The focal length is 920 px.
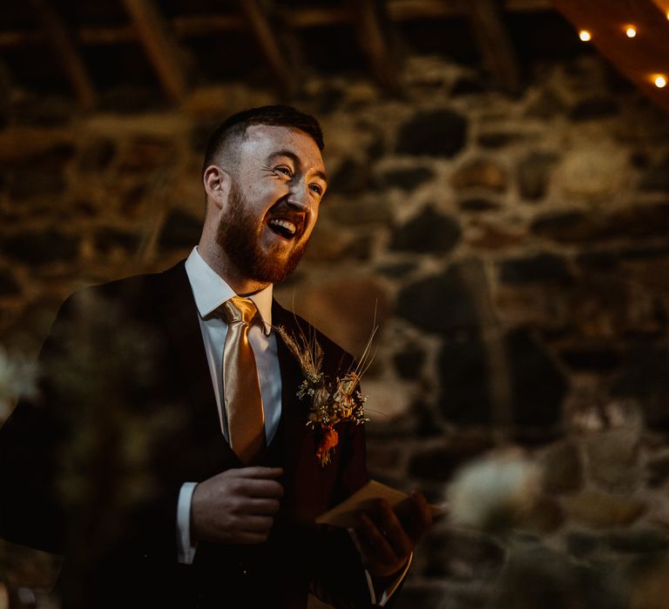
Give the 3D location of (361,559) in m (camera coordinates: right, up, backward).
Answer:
(0.05, -0.46, -1.64)

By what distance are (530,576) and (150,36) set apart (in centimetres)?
258

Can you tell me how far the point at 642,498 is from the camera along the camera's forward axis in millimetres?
3053

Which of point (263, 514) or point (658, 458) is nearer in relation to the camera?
point (263, 514)

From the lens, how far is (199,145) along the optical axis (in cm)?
362

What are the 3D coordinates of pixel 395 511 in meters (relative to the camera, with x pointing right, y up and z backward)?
(0.10, -0.35, -1.55)

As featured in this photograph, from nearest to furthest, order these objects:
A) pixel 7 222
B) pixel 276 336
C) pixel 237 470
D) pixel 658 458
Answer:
1. pixel 237 470
2. pixel 276 336
3. pixel 658 458
4. pixel 7 222

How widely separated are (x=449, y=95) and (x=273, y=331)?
2.02 m

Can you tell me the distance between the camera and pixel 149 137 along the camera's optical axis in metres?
3.66

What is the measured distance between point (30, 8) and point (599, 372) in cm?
240

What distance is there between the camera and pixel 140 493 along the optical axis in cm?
90

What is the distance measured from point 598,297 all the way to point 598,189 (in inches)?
15.5

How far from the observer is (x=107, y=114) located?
3709 millimetres

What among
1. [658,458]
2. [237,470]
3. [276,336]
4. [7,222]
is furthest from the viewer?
[7,222]

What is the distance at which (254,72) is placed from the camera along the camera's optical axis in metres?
3.60

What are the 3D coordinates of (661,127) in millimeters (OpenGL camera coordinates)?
(1165, 631, -3273)

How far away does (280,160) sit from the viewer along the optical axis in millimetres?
1587

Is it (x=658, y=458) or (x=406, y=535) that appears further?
(x=658, y=458)

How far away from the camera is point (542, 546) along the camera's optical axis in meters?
3.10

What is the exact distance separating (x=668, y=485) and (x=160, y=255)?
6.61ft

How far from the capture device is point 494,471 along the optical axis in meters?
3.16

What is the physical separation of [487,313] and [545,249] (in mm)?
314
